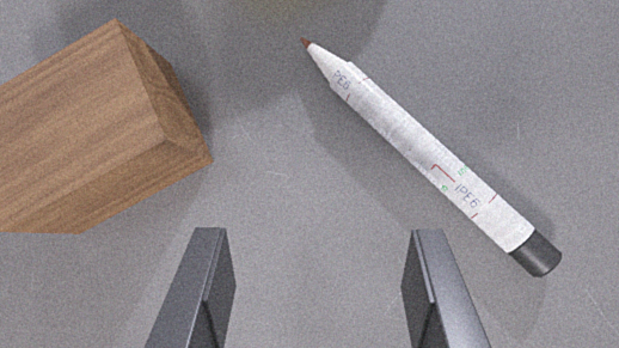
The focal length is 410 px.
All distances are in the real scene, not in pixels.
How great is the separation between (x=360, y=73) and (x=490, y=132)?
56 millimetres

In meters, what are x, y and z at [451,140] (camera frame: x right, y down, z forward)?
(0.056, -0.013, 0.161)

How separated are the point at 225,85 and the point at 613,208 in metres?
0.161

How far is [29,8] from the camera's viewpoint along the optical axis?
0.212 metres

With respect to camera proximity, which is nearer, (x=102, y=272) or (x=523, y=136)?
(x=523, y=136)

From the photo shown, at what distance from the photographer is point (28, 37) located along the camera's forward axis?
0.209 meters

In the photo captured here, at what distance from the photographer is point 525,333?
5.72 inches

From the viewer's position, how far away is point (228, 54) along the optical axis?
186mm

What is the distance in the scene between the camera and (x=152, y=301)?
0.570 ft

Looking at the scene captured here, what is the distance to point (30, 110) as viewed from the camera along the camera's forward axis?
6.03 inches

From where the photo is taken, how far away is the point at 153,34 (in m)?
0.196

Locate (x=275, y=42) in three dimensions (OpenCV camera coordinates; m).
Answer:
(-0.015, -0.059, 0.183)

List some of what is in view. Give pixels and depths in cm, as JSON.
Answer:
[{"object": "block", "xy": [84, 134], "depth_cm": 14.7}, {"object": "marker", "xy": [439, 165], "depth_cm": 14.8}]

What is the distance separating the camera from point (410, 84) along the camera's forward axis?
0.552ft

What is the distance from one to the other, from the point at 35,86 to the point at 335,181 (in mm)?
119

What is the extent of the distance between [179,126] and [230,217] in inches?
1.68
